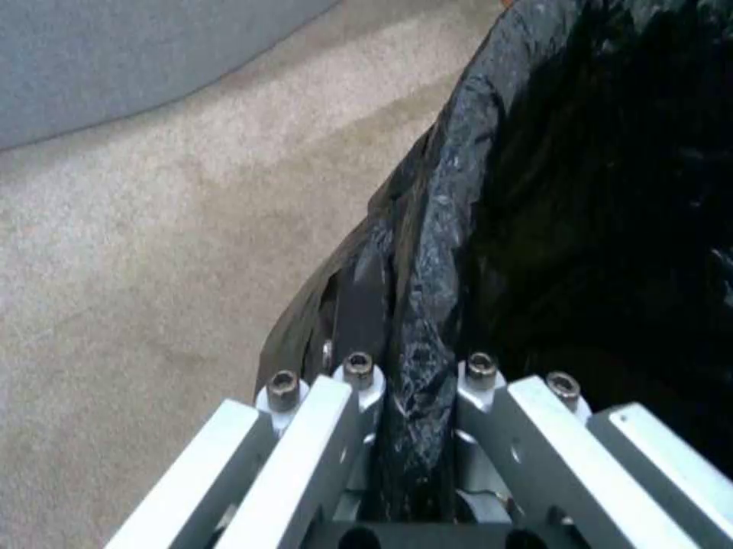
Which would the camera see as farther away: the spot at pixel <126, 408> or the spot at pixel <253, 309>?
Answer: the spot at pixel <253, 309>
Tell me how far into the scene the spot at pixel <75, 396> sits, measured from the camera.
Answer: 13.9 inches
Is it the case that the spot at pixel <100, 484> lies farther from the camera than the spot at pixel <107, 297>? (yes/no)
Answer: no
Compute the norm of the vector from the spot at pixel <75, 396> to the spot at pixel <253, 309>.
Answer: 6.9 inches
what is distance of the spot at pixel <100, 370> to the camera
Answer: 14.4 inches
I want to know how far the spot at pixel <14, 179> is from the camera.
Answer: 16.0 inches
